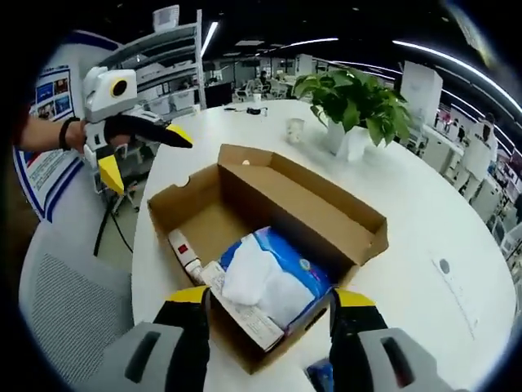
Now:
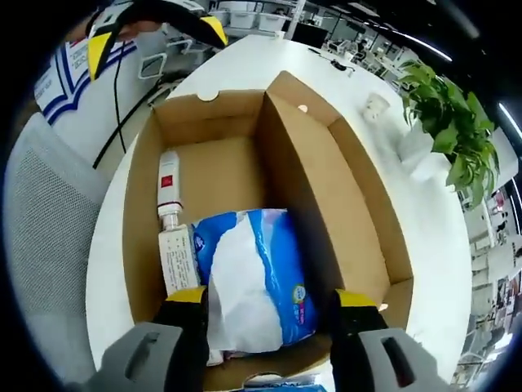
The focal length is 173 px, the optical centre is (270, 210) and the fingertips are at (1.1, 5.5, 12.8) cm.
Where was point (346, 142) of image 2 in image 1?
[287, 169]
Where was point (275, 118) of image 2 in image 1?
[233, 178]
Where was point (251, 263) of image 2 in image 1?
[262, 258]
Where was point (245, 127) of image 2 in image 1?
[215, 193]
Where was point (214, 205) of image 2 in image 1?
[221, 247]
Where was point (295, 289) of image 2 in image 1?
[300, 262]
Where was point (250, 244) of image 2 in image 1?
[258, 248]
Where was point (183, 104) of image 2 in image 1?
[168, 194]
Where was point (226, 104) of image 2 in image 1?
[197, 182]
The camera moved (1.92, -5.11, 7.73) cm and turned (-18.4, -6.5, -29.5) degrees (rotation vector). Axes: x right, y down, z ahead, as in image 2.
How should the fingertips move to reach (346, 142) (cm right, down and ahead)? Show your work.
In image 1: (287, 169)
Lens distortion: too large to triangulate
Depth by eye ~ 26.0 cm
Right of the camera ~ 13.1 cm
Down from the camera ~ -11.7 cm
Offset = (right, down, depth) - fingertips = (13.1, -11.7, 26.0) - (1.1, 5.5, 12.8) = (12.0, -17.2, 13.2) cm
Between the fingers? no
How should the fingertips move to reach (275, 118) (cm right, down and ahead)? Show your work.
In image 1: (233, 178)
Lens distortion: too large to triangulate
Depth by eye ~ 18.0 cm
Right of the camera ~ 0.6 cm
Down from the camera ~ -10.7 cm
Offset = (right, down, depth) - fingertips = (0.6, -10.7, 18.0) - (1.1, 5.5, 12.8) = (-0.5, -16.2, 5.2) cm
Between the fingers? no
